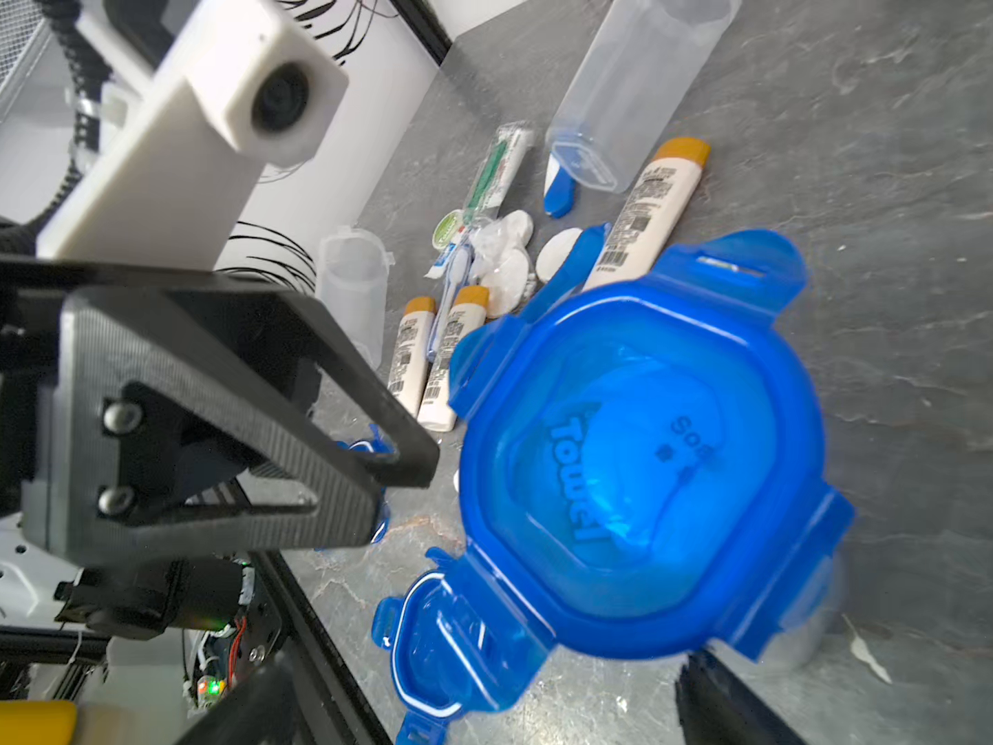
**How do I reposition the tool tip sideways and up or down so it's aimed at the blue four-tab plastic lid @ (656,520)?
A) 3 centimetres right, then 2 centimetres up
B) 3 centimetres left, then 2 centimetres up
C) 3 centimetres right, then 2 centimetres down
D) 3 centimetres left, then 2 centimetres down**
A) 3 centimetres right, then 2 centimetres up

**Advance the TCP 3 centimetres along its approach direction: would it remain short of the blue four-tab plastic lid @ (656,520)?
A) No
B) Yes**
A) No

